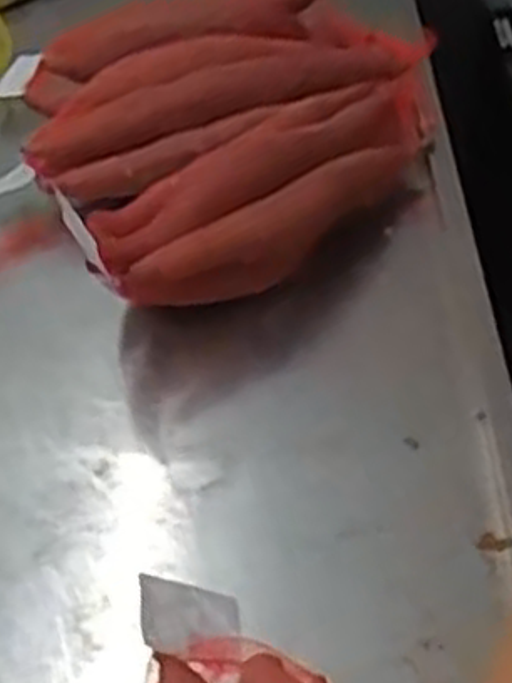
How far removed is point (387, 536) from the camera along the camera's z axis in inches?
24.41

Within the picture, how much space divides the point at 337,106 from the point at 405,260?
0.419 feet

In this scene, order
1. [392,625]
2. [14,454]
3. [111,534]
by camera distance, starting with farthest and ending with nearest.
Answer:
1. [14,454]
2. [111,534]
3. [392,625]

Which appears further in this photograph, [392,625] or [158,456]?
[158,456]

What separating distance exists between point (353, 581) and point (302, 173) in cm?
30.7

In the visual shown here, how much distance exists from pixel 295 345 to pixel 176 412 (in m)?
0.095

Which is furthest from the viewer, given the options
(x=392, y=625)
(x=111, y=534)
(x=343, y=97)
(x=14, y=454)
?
(x=343, y=97)

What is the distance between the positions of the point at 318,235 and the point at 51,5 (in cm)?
51.3

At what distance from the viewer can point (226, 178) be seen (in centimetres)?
76.3

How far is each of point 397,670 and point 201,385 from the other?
263 mm

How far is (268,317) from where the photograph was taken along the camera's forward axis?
2.582 feet

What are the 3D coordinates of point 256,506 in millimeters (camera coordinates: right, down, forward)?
(1, 95, 643)

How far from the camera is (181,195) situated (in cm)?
76.2

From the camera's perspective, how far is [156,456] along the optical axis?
0.697 metres

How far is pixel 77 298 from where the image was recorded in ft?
2.723

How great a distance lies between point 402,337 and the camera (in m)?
0.721

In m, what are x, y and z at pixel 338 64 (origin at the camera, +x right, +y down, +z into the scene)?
(0.064, -0.212, 0.893)

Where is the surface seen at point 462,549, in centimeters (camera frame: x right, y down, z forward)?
(11.3, 11.4, 60.5)

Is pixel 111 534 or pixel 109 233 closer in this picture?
pixel 111 534

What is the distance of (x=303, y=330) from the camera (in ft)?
2.545

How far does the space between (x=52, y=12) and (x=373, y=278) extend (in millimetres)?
541

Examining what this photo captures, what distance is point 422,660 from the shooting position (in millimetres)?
554

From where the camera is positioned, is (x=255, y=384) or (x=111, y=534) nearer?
(x=111, y=534)
